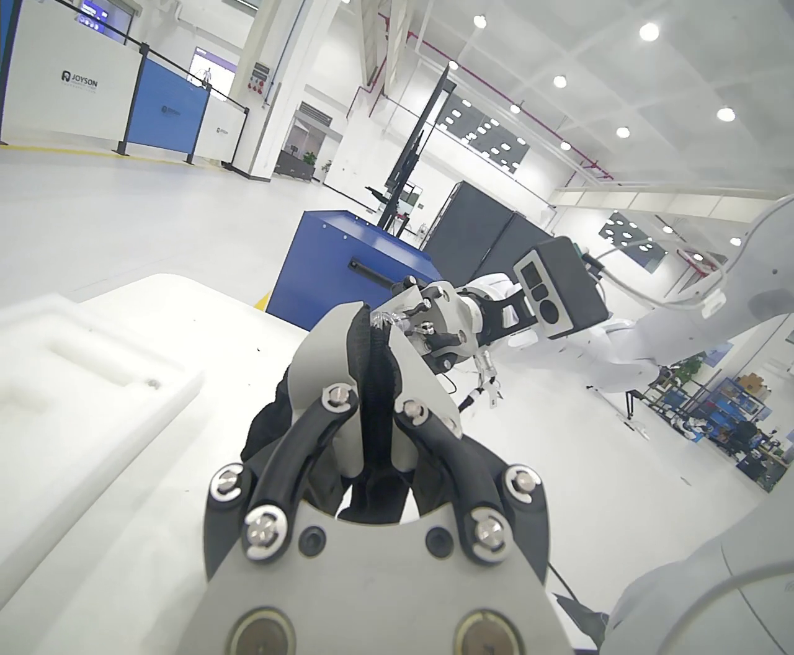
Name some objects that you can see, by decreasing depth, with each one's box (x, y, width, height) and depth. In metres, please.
- white partition panel: [194, 95, 51, 66], 4.670 m
- dark gray partition panel: [422, 182, 128, 105], 3.891 m
- blue partition panel: [128, 60, 80, 93], 3.517 m
- blue storage rack: [266, 210, 176, 120], 0.651 m
- black display screen: [521, 263, 21, 26], 0.219 m

